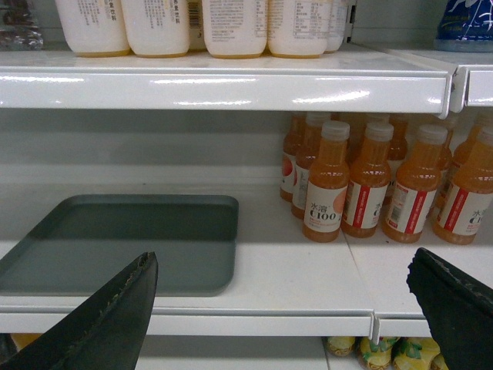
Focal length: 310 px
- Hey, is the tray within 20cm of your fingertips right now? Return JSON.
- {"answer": false}
